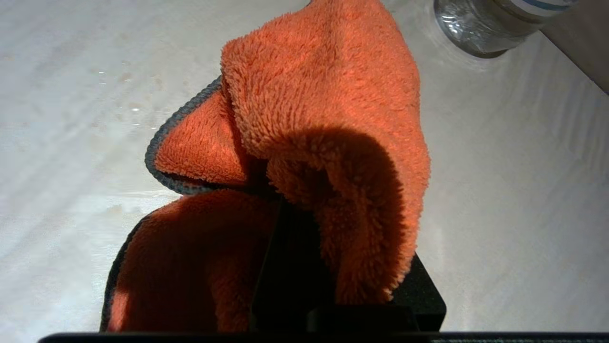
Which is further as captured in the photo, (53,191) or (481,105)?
(481,105)

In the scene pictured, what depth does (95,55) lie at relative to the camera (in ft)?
0.48

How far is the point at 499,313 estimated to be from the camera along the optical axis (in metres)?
0.16

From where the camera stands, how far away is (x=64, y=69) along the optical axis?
0.14 meters

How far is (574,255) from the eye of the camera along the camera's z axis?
17.9cm

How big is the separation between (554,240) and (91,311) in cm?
23.7

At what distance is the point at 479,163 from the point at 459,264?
6.2 cm

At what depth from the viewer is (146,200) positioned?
0.13m

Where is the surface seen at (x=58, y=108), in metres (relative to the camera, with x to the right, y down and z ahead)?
(-0.109, -0.028, 0.135)

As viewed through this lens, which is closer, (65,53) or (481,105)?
(65,53)

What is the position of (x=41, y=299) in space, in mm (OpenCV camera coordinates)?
(-99, 48, 115)

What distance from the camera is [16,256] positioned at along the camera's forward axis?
0.383ft

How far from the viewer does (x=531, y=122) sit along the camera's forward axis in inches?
7.93

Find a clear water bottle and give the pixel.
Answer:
(480, 29)

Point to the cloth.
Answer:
(305, 156)

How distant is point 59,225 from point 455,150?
7.82 inches

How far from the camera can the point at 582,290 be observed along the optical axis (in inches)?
6.82

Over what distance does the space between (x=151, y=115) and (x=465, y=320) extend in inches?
7.18
